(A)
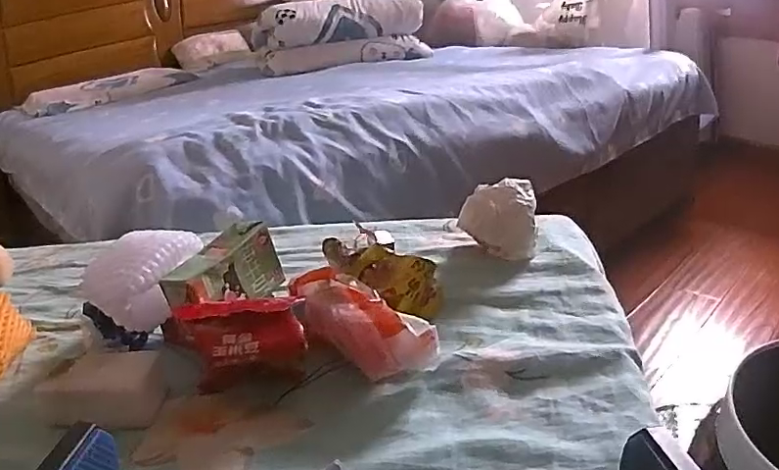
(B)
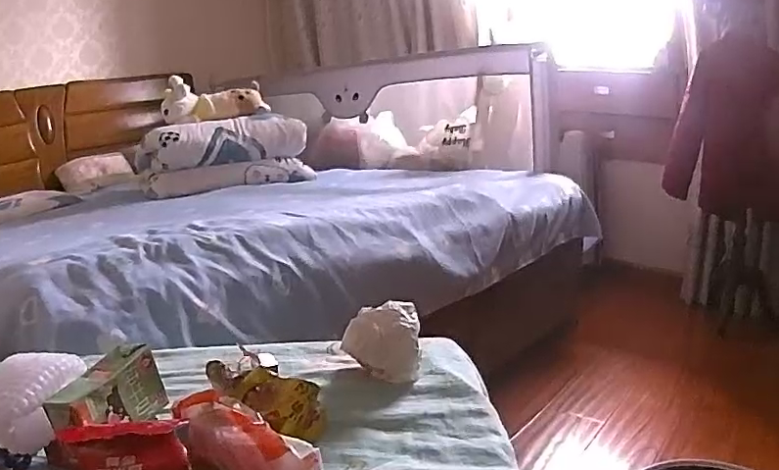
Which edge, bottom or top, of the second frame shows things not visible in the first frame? Top.
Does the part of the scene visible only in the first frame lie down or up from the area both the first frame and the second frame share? Down.
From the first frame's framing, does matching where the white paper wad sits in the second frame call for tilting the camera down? No.
